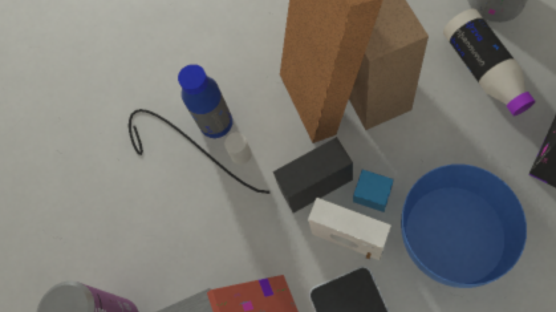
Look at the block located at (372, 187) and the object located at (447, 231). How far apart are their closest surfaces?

0.8 inches

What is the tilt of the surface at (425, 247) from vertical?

90°

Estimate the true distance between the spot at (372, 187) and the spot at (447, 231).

3.8 inches

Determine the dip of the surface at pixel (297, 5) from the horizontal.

79°

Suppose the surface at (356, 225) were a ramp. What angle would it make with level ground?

0°

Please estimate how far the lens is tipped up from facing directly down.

21°

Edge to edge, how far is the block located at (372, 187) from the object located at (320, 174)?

0.3 inches

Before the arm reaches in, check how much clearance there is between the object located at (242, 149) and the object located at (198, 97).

0.8 inches

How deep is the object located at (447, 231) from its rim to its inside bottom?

2.2 inches

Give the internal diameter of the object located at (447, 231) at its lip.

4.8 inches

